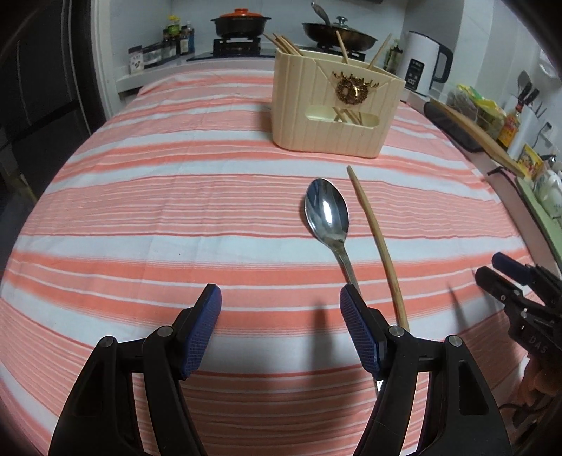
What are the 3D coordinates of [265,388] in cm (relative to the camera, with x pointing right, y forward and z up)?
(-0.9, 10.8, -9.6)

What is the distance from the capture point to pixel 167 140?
26.4cm

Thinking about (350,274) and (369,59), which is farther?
(369,59)

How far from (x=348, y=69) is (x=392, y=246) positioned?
191 mm

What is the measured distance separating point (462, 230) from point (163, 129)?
466 mm

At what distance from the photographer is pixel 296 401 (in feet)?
0.340

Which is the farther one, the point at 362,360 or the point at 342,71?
the point at 342,71

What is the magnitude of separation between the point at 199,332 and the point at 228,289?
67mm

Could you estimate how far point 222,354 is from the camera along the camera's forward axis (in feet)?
0.392

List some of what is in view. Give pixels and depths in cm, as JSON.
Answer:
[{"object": "wooden chopstick", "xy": [379, 242], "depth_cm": 18.1}, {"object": "striped table", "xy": [141, 210], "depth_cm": 18.5}, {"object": "cream utensil holder", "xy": [334, 105], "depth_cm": 21.5}, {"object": "metal spoon", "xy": [327, 214], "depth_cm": 17.9}]

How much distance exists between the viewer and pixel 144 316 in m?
0.126

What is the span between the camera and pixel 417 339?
0.069 m

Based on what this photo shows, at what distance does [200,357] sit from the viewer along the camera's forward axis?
78mm

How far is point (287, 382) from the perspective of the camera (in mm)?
111

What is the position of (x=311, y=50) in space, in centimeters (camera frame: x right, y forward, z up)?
(16.9, 83.5, 95.7)

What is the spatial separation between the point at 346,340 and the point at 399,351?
0.076m

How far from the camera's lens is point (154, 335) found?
6.8 centimetres

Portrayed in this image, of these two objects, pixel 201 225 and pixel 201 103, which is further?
pixel 201 103
